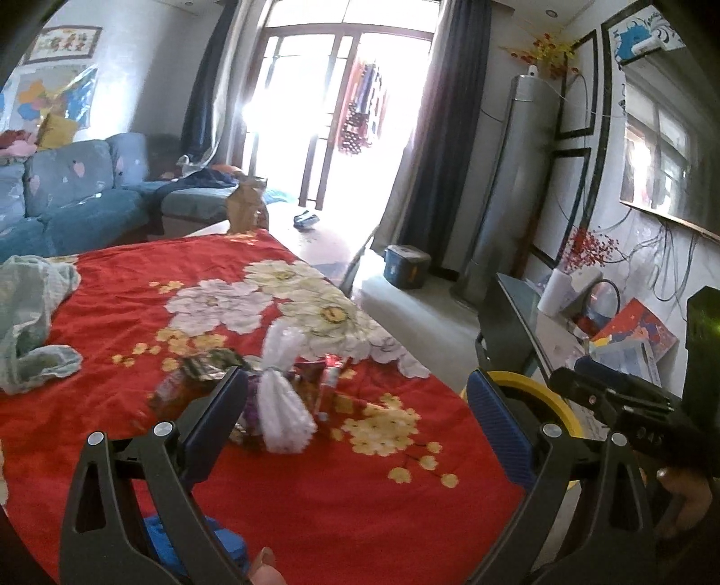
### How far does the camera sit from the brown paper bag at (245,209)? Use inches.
38.3in.

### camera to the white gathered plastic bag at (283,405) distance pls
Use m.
0.198m.

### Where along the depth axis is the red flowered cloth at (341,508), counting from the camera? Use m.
0.170m.

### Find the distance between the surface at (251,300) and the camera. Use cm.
40.1cm.

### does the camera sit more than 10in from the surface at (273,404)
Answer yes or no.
No.

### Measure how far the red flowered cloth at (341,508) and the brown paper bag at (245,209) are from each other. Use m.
1.037m.

